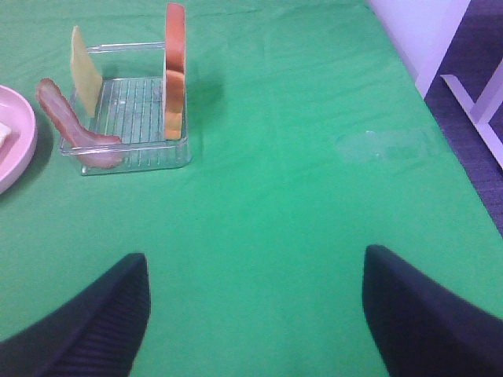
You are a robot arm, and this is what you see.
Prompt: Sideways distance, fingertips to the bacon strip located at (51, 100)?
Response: Left by 19.6 cm

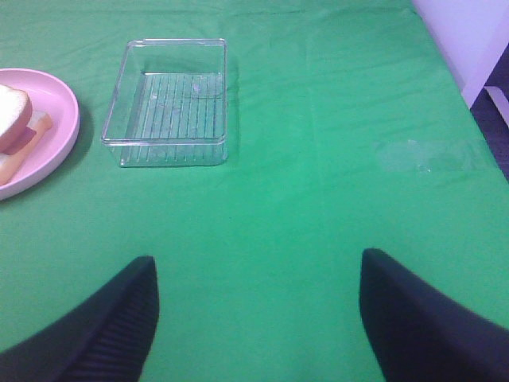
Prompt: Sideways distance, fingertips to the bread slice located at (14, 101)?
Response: Left by 25.4 cm

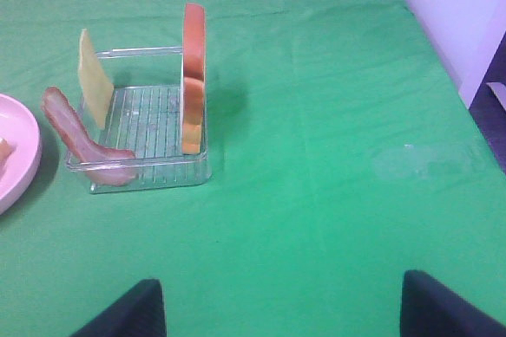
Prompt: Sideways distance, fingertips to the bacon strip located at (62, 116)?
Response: Left by 19.4 cm

